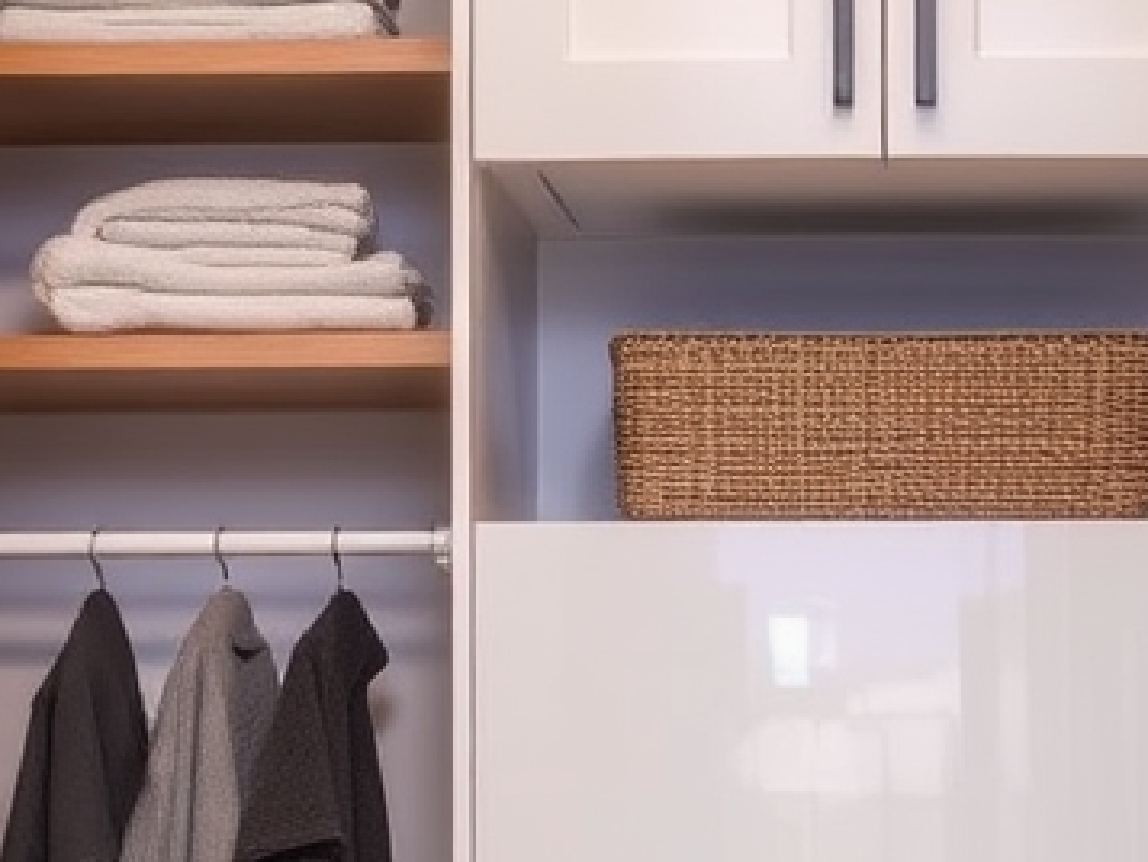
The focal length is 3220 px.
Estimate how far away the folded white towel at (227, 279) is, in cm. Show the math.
Opposite edges: (33, 276), (421, 281)
Real size ~ 33.9 cm
Size in pixels = sqrt((421 - 33)**2 + (281 - 276)**2) = 388 px
Distance = focal length * real size / size in pixels = 3220 * 33.9 / 388 = 281.3 cm
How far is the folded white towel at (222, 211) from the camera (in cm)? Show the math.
Opposite edges: (77, 210), (376, 236)
Real size ~ 26.4 cm
Size in pixels = sqrt((376 - 77)**2 + (236 - 210)**2) = 300 px
Distance = focal length * real size / size in pixels = 3220 * 26.4 / 300 = 283.4 cm
